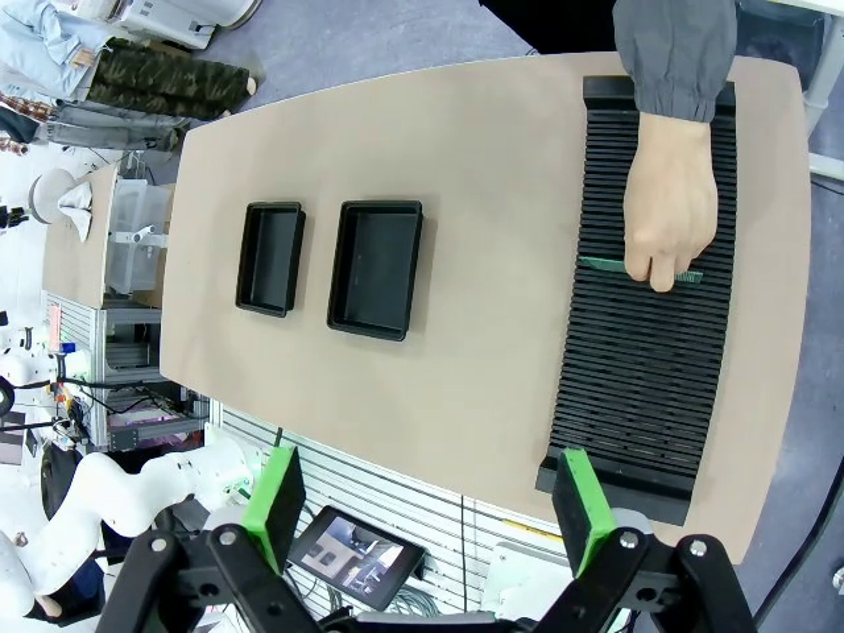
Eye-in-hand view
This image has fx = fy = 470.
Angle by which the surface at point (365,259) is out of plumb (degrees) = 88°
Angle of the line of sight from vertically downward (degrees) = 31°
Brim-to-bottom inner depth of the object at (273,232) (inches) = 1.1 in
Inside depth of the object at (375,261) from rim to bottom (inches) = 1.1 in
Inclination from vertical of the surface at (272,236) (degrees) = 89°
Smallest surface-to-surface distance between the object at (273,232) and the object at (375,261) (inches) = 3.4 in
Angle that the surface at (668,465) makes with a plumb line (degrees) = 87°
